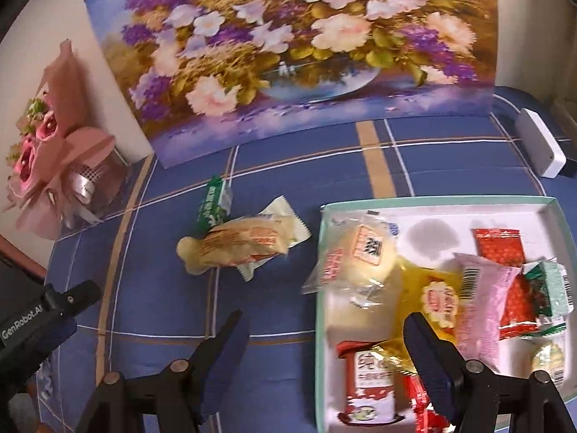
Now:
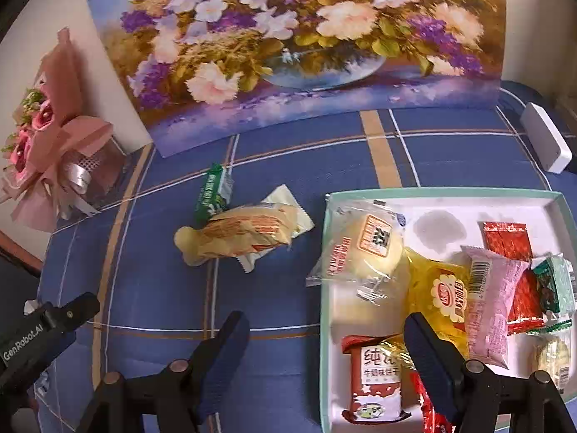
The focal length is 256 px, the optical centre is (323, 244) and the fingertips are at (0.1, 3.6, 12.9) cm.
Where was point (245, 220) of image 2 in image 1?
[244, 232]
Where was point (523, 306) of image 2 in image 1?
[516, 310]
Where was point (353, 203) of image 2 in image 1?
[347, 213]
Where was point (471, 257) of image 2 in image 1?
[463, 263]
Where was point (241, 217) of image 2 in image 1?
[240, 228]
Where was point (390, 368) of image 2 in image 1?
[383, 372]
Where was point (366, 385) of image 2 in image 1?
[360, 389]
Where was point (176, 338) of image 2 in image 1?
[178, 344]
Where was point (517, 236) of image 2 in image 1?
[510, 242]
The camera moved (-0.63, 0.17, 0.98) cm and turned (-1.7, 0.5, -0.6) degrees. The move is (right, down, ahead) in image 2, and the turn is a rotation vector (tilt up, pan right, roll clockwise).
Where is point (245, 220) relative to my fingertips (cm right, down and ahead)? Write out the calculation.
Same point in image 1: (244, 232)
Lens distortion: small
Without the rotation = (244, 232) rotated by (1.7, -0.5, 0.6) degrees = (242, 223)
Shift in x = 242 - 245 = -3 px, too small to triangulate
Estimated depth ≈ 21.2 cm
Right of the camera ≈ -6.7 cm
Down from the camera ≈ -2.0 cm
Offset = (right, down, depth) - fingertips = (-6.7, -2.0, 21.2) - (0.1, 3.6, 12.9) = (-6.8, -5.6, 8.3) cm
Between the fingers? no
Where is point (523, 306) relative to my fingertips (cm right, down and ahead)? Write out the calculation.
Same point in image 1: (516, 310)
Lens distortion: too large to triangulate
Estimated depth ≈ 18.3 cm
Right of the camera ≈ 19.0 cm
Down from the camera ≈ 5.9 cm
Offset = (right, down, depth) - fingertips = (19.0, 5.9, 18.3) - (0.1, 3.6, 12.9) = (18.9, 2.3, 5.4) cm
Between the fingers? no
